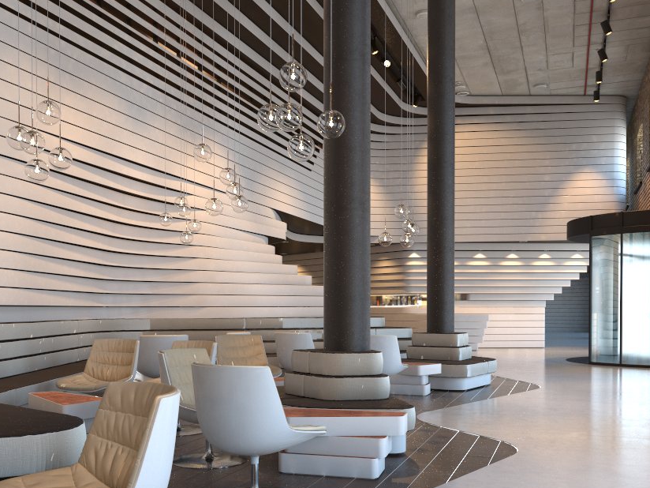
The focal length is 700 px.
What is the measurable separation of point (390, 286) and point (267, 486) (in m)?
14.8

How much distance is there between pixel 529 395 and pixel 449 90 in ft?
13.9

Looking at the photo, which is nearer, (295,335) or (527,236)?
(295,335)

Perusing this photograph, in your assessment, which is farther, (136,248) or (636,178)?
(636,178)

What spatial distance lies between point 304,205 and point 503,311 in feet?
23.6

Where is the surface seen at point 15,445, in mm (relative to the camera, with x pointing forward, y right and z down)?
(2607, -1215, 786)

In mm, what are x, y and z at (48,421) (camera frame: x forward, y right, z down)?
(2931, -1212, 771)

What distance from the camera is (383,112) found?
17288mm

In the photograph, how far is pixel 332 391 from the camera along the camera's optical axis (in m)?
5.12

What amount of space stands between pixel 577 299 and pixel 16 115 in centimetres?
3012

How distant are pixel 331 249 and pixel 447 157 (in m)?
4.72

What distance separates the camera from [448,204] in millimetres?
9724

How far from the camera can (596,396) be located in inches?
325

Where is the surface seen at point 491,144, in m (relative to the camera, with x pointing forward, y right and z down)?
(17.65, 4.05, -2.39)

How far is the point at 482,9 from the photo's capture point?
41.1ft

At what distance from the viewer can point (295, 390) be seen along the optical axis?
5.42 metres

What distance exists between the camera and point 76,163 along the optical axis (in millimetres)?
7793

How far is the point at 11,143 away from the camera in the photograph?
4725mm

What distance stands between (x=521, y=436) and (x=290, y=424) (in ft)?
8.20

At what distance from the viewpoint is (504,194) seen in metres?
17.5

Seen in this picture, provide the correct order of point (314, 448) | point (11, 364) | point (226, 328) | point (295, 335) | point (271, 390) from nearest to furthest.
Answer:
point (271, 390)
point (314, 448)
point (11, 364)
point (295, 335)
point (226, 328)

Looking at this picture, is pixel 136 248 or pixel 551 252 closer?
pixel 136 248

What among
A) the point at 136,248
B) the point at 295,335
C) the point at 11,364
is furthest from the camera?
the point at 136,248
